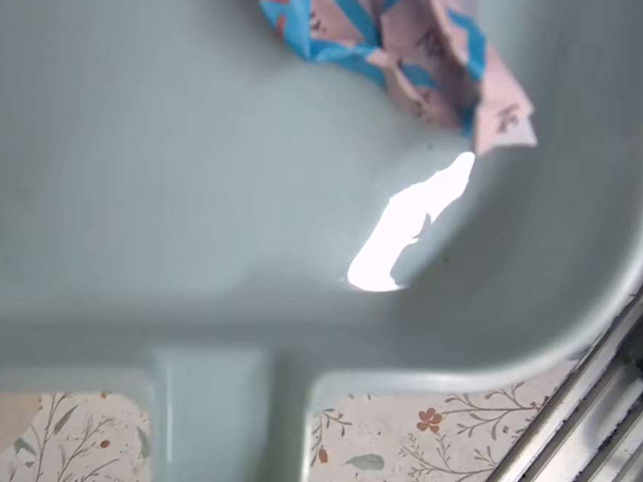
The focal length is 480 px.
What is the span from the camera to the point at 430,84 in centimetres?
8.3

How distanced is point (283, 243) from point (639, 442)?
0.43 metres

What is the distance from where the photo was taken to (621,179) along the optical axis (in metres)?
0.07

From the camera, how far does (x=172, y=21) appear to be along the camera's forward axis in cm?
7.4

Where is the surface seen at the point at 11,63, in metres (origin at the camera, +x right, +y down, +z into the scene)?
(-0.047, -0.025, 0.068)

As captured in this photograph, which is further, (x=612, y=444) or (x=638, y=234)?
(x=612, y=444)

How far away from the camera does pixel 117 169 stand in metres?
0.07

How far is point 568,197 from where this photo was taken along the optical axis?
79 millimetres

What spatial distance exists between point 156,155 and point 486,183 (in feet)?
0.18

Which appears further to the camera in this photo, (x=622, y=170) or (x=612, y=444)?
(x=612, y=444)

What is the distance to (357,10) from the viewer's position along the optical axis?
3.16 inches

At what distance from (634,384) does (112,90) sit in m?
0.46

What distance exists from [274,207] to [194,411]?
0.107 feet

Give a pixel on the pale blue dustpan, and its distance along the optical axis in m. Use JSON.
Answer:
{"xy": [87, 120], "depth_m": 0.071}

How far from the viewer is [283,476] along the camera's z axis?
6.5 centimetres

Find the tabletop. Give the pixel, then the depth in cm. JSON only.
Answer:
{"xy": [389, 479], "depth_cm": 38.5}

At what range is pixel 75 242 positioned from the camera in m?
0.07

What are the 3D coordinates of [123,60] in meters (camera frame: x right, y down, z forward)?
(-0.030, -0.026, 0.072)

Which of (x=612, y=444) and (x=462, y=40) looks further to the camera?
(x=612, y=444)
